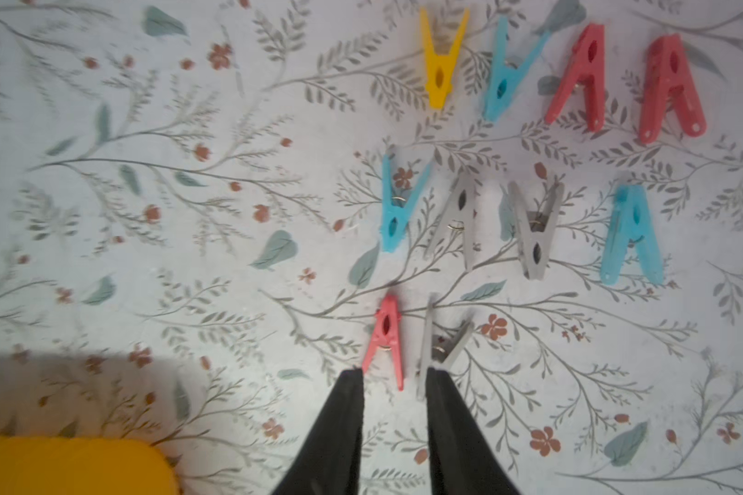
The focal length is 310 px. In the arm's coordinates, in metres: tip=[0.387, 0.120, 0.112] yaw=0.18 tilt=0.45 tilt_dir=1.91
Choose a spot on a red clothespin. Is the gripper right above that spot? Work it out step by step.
Red clothespin: at (667, 77)
Spot straight below the gripper: (407, 294)
Gap right in the image ≈ 0.146 m
Gap up in the image ≈ 0.122 m
Image right, in the arm's axes = (cos(yaw), sin(yaw)) = (cos(0.18), sin(0.18)) = (0.984, 0.179)
Image up, in the arm's axes = (-sin(yaw), cos(yaw)) = (-0.179, 0.984)
Move = gap right · image right + gap up · image up = 0.146 · (0.984, 0.179) + 0.122 · (-0.179, 0.984) = (0.122, 0.146) m
New position = tip + move = (0.387, 0.120) + (0.122, 0.146) = (0.509, 0.266) m
Distance to move = √(0.122² + 0.146²) = 0.190 m
Lined up (within 0.02 m)? 0.190 ≥ 0.02, so no
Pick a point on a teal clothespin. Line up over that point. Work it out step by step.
Teal clothespin: at (505, 79)
Spot straight below the gripper: (407, 294)
Gap right in the image ≈ 0.056 m
Gap up in the image ≈ 0.123 m
Image right, in the arm's axes = (cos(yaw), sin(yaw)) = (cos(0.18), sin(0.18)) = (0.984, 0.179)
Image up, in the arm's axes = (-sin(yaw), cos(yaw)) = (-0.179, 0.984)
Move = gap right · image right + gap up · image up = 0.056 · (0.984, 0.179) + 0.123 · (-0.179, 0.984) = (0.033, 0.131) m
New position = tip + move = (0.387, 0.120) + (0.033, 0.131) = (0.420, 0.251) m
Distance to move = √(0.033² + 0.131²) = 0.135 m
Already lined up (within 0.02 m)? 0.135 ≥ 0.02, so no
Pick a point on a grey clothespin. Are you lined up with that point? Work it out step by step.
Grey clothespin: at (536, 224)
Spot straight below the gripper: (407, 294)
Gap right in the image ≈ 0.079 m
Gap up in the image ≈ 0.044 m
Image right, in the arm's axes = (cos(yaw), sin(yaw)) = (cos(0.18), sin(0.18)) = (0.984, 0.179)
Image up, in the arm's axes = (-sin(yaw), cos(yaw)) = (-0.179, 0.984)
Move = gap right · image right + gap up · image up = 0.079 · (0.984, 0.179) + 0.044 · (-0.179, 0.984) = (0.070, 0.057) m
New position = tip + move = (0.387, 0.120) + (0.070, 0.057) = (0.457, 0.177) m
Distance to move = √(0.070² + 0.057²) = 0.090 m
Lined up (within 0.02 m)? 0.090 ≥ 0.02, so no
